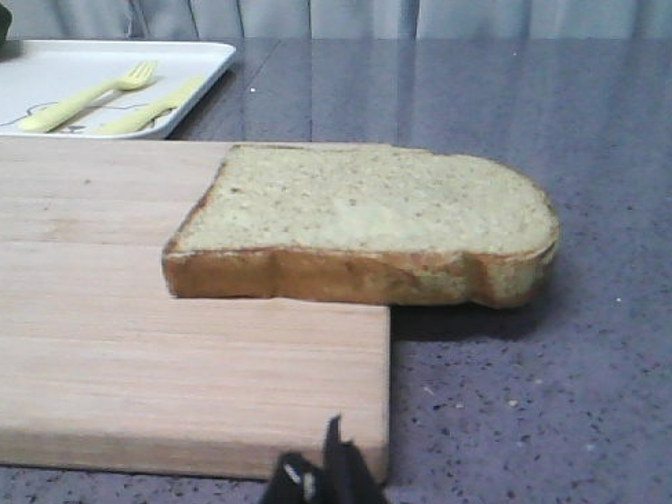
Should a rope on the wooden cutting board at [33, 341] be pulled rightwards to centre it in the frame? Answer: yes
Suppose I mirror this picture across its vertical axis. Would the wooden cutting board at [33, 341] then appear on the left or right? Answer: right
